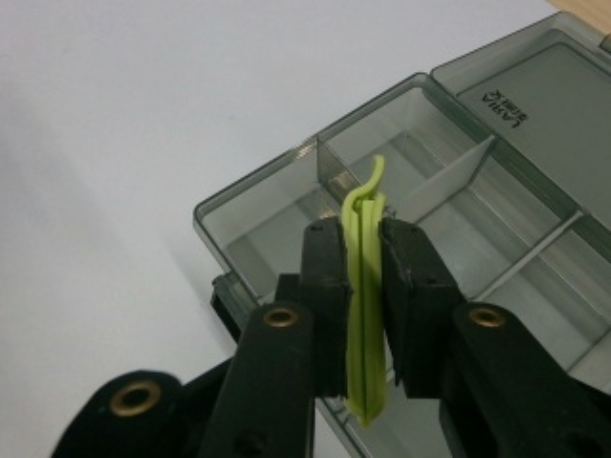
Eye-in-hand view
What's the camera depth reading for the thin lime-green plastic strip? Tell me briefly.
89 millimeters.
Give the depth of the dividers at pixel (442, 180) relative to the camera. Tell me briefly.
Roughly 180 millimeters from the viewpoint.
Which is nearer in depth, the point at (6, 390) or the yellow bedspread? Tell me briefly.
I can't see the yellow bedspread here.
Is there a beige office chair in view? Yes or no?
No.
